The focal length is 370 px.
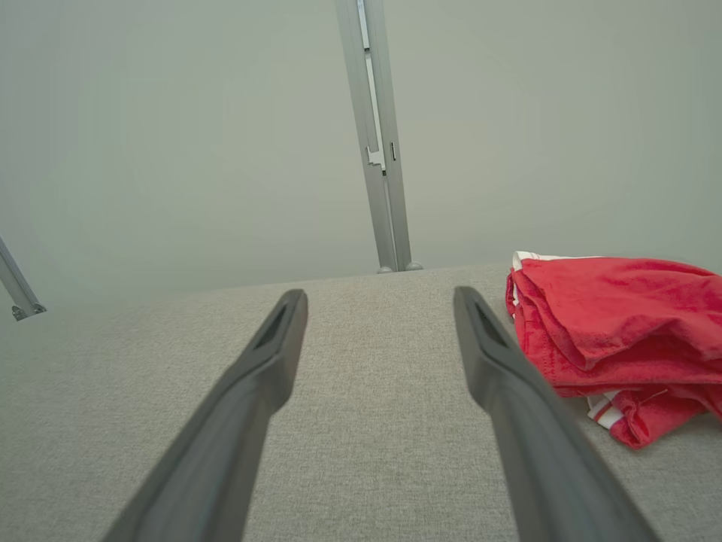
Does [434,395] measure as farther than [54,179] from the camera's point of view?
No

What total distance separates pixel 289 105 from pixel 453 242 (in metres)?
0.431

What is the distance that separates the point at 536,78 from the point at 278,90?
47.2 cm

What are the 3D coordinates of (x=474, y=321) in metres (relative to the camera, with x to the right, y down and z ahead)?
(0.029, 0.013, 0.094)

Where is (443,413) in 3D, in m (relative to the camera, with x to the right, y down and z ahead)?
(0.062, 0.106, 0.276)

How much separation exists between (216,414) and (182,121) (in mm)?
839

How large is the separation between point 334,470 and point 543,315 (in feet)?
0.586

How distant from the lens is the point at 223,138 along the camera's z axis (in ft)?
2.509

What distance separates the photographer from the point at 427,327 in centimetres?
37.3

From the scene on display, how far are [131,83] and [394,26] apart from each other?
53.0cm

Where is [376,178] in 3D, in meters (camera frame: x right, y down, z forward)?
(0.033, -0.188, 0.759)

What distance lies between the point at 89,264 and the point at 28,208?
0.191 meters

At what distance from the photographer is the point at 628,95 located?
2.077 feet

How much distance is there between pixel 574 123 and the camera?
0.665m

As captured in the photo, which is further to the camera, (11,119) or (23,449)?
(11,119)

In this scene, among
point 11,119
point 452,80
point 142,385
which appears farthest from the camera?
point 11,119

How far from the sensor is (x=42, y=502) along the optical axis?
0.268 m

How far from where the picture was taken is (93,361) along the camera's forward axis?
0.426 m

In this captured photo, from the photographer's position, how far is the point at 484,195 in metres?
0.745

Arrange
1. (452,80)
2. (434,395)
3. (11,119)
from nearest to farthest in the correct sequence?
1. (434,395)
2. (452,80)
3. (11,119)

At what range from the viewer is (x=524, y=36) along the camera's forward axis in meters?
0.622

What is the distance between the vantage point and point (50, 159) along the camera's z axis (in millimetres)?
841

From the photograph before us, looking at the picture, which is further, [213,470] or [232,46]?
[232,46]
